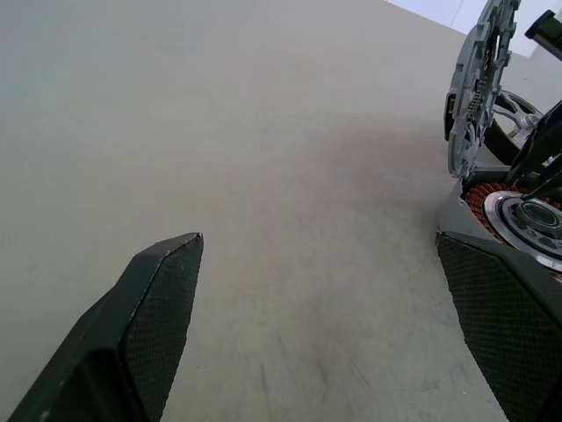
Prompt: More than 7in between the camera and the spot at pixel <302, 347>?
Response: No

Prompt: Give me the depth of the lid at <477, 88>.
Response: 6in

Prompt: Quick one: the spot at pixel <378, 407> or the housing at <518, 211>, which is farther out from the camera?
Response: The housing at <518, 211>

